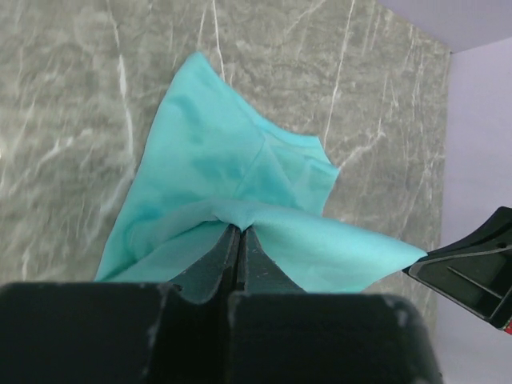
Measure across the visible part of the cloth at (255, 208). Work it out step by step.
Real size ~ 23.5 cm
Edges: (141, 164), (406, 266)
Size in pixels = sqrt((406 - 141)**2 + (266 - 164)**2) = 284 px
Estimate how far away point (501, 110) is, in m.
0.592
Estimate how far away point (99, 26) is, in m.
0.241
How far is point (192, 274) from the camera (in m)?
0.085
